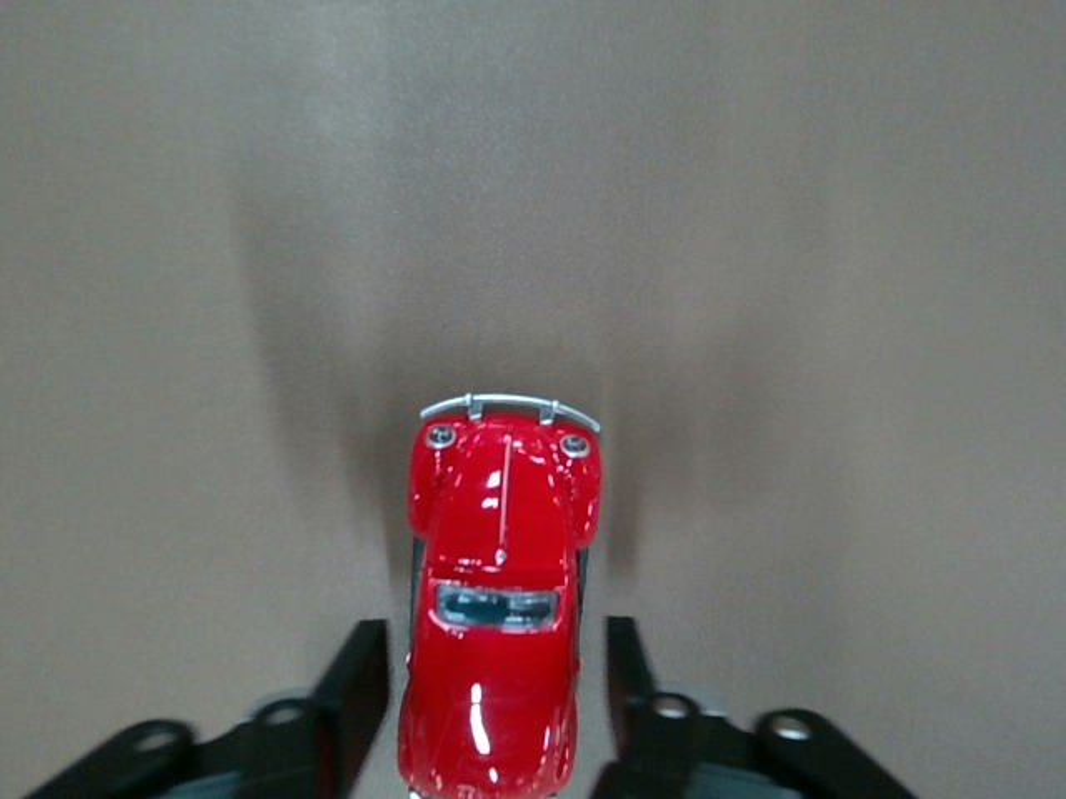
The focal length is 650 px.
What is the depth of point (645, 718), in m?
0.114
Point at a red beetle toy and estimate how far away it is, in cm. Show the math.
Location: (493, 635)
Opposite edges: (414, 594), (579, 601)
Size in pixels = √((579 - 414)² + (601 - 594)²) = 165 px
True size ≈ 3.8 cm
Distance = focal length · true size / size in pixels = 650 · 3.8 / 165 = 15.0 cm
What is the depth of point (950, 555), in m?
0.179
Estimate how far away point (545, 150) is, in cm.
15.5
